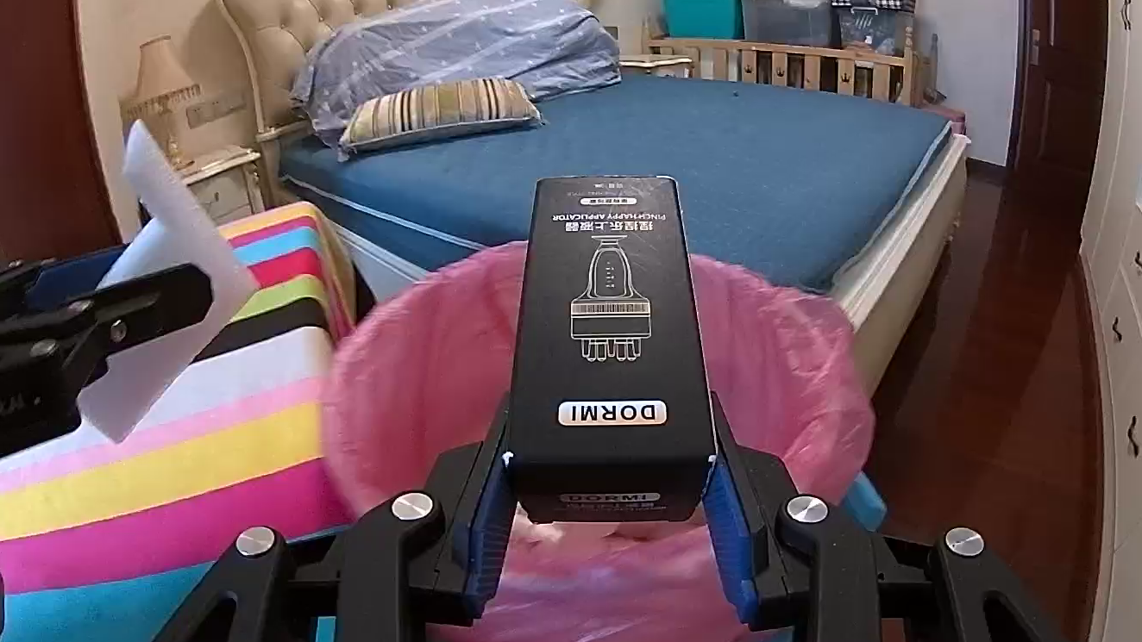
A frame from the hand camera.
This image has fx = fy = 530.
closest to lens, the nightstand near (224, 181) or the pink bag near (627, 613):
The pink bag.
the pink bag near (627, 613) ↔ the blue mattress near (789, 181) distance:
849 millimetres.
depth to the blue mattress near (789, 181):
878 millimetres.
the black DORMI box near (612, 433) physical width:
37 millimetres.
